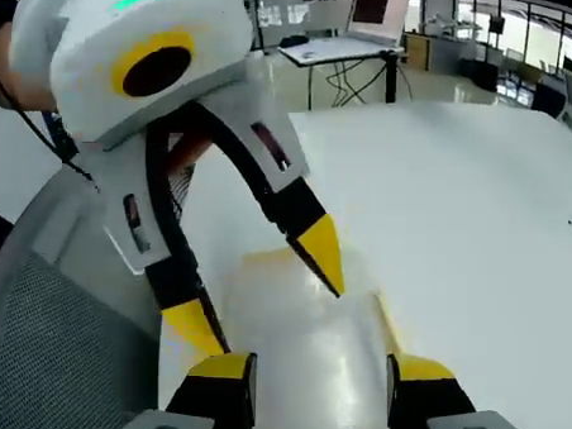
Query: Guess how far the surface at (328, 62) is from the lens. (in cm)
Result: 53.7cm or so.
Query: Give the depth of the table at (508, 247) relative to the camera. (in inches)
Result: Its depth is about 9.9in.
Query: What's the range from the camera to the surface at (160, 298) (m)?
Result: Depth: 0.113m.
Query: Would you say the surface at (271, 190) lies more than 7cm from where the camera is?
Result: yep
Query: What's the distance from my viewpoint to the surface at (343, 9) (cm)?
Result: The surface at (343, 9) sits about 404.6cm away.
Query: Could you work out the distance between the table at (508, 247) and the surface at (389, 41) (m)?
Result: 0.563m or so.
